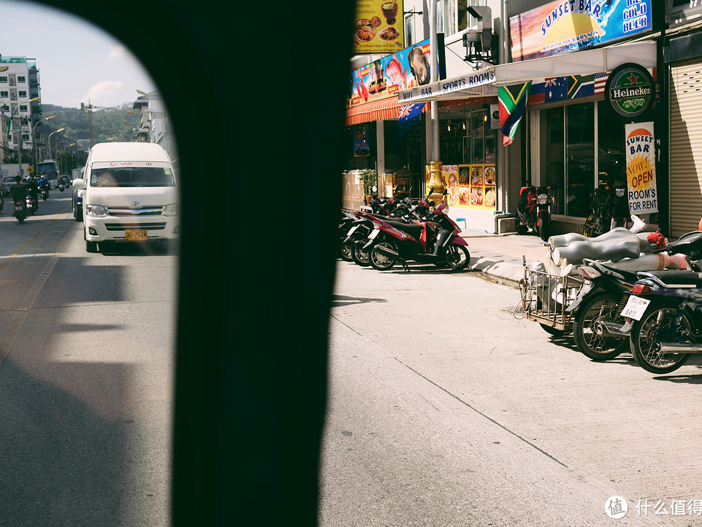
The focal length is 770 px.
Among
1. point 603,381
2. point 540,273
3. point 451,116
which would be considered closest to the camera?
point 603,381

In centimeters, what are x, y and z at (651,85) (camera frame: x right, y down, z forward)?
(464, -274, 1200)

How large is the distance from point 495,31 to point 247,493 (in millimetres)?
17029

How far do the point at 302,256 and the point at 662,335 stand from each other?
17.7 feet

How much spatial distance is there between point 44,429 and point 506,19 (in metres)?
14.8

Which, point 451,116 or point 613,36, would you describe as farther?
point 451,116

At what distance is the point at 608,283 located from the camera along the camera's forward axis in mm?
7154

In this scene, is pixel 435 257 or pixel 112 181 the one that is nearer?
pixel 435 257

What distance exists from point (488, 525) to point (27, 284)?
395 inches

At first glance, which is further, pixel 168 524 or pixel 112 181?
pixel 112 181

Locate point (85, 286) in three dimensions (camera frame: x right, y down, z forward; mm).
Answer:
(-4065, 346, 11705)

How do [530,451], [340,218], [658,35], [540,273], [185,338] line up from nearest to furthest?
[340,218] < [185,338] < [530,451] < [540,273] < [658,35]

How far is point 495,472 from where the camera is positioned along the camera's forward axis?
14.6 feet

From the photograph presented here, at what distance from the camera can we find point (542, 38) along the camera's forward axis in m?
15.9

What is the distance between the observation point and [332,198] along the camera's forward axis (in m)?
2.03

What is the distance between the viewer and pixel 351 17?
6.38 feet

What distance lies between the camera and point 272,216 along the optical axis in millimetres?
2059

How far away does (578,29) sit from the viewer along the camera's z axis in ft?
47.9

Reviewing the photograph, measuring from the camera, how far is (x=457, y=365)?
700 cm

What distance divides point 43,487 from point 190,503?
6.29ft

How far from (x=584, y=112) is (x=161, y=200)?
878cm

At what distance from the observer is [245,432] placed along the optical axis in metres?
2.27

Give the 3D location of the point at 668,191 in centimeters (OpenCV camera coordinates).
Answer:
(525, -119, 1289)
